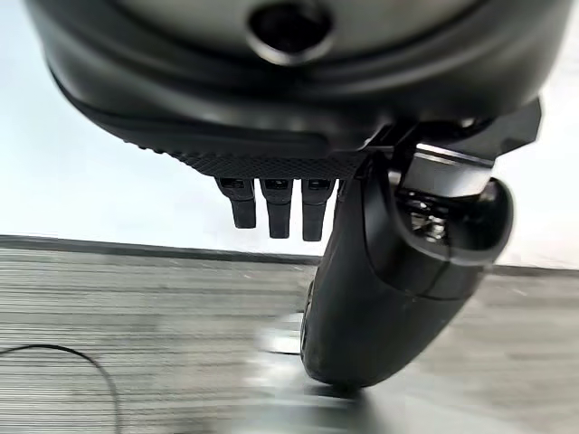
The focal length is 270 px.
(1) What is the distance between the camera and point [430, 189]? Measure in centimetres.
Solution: Approximately 6.5 cm
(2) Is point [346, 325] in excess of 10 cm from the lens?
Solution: No
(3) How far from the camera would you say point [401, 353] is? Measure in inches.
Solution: Approximately 3.3 in
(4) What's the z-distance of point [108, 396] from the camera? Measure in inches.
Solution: Approximately 20.7 in
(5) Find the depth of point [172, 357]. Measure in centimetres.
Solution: Approximately 56.3 cm
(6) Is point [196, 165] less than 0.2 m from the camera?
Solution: Yes
